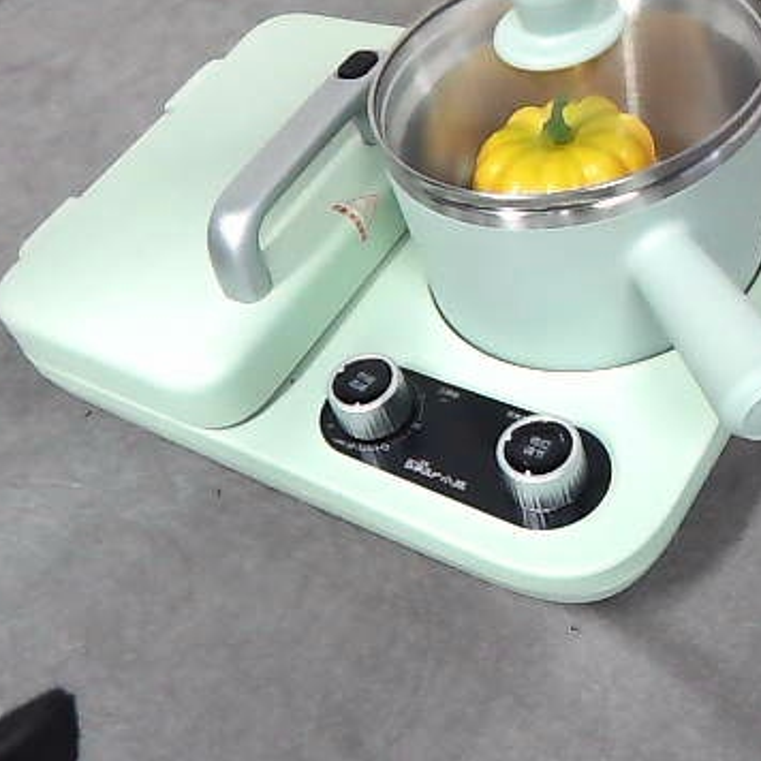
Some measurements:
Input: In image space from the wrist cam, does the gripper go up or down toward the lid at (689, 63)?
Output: up
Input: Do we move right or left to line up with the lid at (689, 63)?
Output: right
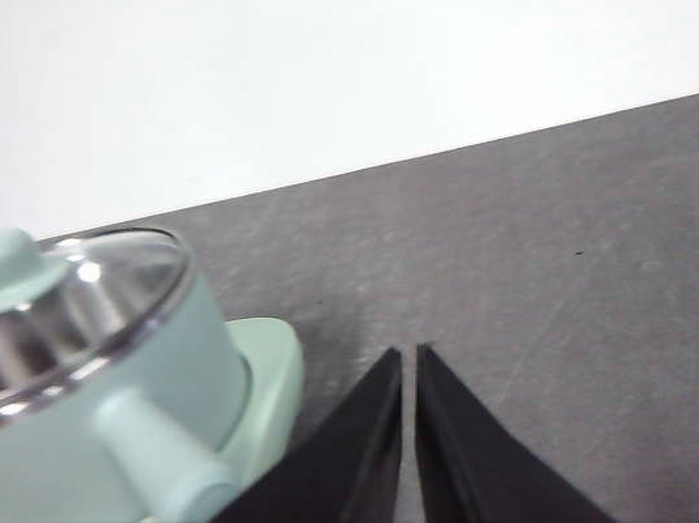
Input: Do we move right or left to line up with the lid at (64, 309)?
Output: left
